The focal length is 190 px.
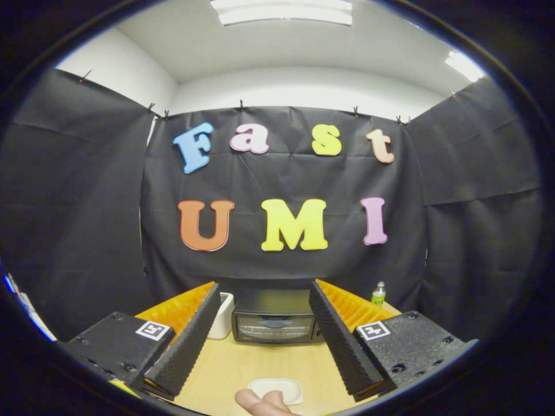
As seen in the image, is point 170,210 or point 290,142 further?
point 290,142

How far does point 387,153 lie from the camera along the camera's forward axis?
1166 millimetres

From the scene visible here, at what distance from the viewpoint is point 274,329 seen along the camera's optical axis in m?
0.476

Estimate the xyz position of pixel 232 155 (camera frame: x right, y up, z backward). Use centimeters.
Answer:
(-27.4, 37.1, -110.2)

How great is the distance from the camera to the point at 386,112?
133.9cm

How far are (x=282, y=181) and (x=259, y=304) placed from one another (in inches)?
29.82

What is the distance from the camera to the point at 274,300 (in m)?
0.599

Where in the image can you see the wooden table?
(263, 364)

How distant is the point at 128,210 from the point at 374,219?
136.2 cm

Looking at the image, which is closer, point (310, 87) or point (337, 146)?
point (337, 146)

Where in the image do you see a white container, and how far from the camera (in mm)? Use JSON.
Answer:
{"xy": [222, 316], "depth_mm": 515}

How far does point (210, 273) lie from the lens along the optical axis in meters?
0.892

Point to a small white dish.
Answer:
(280, 384)

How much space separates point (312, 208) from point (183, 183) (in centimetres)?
77.4

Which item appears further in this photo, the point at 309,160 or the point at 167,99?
the point at 167,99

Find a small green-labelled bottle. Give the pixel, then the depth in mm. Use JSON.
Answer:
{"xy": [378, 293], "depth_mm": 635}

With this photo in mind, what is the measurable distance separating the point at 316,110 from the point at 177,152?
1062 mm

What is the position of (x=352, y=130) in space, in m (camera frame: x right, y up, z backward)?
(0.564, 0.659, -1.223)

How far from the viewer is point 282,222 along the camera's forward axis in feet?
3.280

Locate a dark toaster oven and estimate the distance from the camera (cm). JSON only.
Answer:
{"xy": [274, 317], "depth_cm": 48.0}

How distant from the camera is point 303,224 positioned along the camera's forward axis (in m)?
1.001

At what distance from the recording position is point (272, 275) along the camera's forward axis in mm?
900
